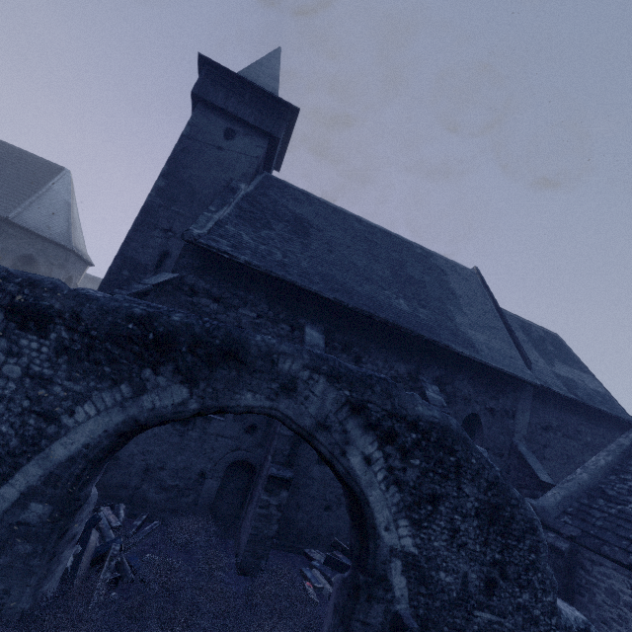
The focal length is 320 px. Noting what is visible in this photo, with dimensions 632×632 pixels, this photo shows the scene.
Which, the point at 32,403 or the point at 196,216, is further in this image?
the point at 196,216

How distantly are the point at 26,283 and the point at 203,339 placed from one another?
2700 millimetres

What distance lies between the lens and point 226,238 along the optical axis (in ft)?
32.7

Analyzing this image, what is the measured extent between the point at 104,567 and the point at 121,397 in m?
3.10

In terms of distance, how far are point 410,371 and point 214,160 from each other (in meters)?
11.0

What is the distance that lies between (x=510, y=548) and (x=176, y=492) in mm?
7519

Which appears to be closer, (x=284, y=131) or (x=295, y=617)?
(x=295, y=617)

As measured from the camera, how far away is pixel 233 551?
7.89 metres

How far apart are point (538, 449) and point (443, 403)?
564 cm

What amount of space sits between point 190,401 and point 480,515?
5.28 metres

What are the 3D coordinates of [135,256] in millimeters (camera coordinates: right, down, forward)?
(-6327, -2097, 11094)

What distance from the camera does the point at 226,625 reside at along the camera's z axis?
202 inches

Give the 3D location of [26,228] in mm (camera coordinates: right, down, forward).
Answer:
(-14317, -4317, 15609)

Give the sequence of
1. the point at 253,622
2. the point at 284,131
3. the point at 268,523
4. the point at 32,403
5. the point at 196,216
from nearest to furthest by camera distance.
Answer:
the point at 32,403
the point at 253,622
the point at 268,523
the point at 196,216
the point at 284,131

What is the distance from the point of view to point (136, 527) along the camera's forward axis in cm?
722

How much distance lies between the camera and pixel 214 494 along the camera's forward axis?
845cm

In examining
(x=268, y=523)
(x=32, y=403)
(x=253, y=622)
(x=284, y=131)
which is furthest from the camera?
(x=284, y=131)

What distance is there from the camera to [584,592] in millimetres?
7906

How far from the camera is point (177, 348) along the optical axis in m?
4.93

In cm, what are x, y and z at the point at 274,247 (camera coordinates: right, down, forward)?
(-143, -234, 1077)

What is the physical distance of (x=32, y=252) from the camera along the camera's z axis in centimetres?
1598

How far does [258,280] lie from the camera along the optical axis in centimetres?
973

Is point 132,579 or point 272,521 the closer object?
point 132,579
